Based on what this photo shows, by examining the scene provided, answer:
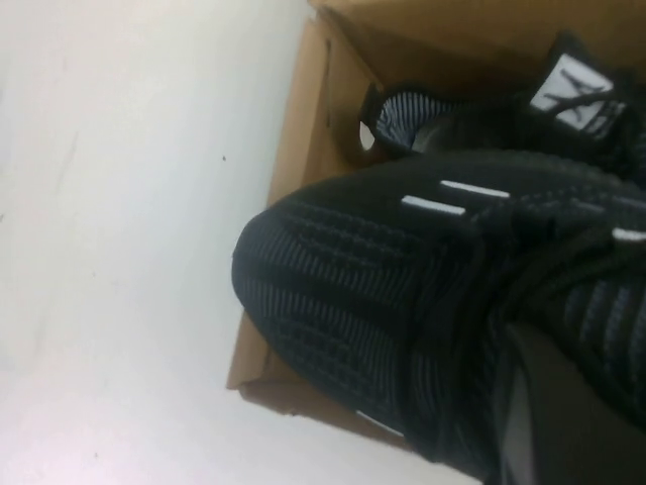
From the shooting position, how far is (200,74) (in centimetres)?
56.0

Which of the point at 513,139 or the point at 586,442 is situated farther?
the point at 513,139

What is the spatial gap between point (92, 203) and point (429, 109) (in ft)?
1.240

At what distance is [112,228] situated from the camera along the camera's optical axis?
56.4 centimetres

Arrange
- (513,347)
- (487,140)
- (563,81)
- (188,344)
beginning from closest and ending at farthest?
(513,347)
(563,81)
(487,140)
(188,344)

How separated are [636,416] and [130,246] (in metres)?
0.510

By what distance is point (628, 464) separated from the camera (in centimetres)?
7.3

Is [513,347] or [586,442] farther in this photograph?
[513,347]

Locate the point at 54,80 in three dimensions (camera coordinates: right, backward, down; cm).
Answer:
(-28.2, -66.4, -18.4)

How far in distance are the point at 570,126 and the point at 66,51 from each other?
1.867 feet

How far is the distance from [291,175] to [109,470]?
1.031 ft

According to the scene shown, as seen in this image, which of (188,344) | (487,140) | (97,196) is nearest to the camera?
(487,140)

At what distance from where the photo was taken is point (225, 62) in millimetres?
549

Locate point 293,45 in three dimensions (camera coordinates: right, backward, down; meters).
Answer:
(-0.018, -0.515, -0.172)

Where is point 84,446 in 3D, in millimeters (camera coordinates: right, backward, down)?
(-194, -516, 166)

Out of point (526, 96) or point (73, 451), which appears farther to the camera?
point (73, 451)

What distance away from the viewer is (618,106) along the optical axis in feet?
0.905

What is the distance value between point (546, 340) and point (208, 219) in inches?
16.85

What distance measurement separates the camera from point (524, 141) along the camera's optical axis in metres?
0.302

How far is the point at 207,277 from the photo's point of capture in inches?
19.60

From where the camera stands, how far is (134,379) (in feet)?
1.665

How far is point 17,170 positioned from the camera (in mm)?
655

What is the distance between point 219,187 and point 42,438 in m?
0.273
